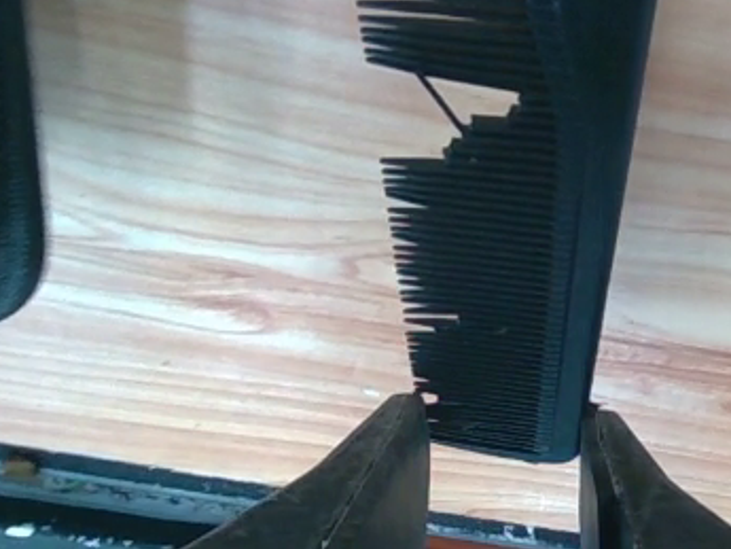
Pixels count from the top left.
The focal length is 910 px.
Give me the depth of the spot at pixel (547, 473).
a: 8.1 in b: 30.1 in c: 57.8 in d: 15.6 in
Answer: a
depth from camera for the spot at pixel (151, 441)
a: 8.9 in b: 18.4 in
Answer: a
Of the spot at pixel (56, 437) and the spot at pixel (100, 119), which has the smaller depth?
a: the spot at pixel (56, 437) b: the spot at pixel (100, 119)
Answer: b
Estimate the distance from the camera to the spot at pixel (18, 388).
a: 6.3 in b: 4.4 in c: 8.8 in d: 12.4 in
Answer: c
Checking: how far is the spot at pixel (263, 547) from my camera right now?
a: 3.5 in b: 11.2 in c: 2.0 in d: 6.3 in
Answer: a
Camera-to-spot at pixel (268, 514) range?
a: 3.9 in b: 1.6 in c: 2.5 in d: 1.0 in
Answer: a
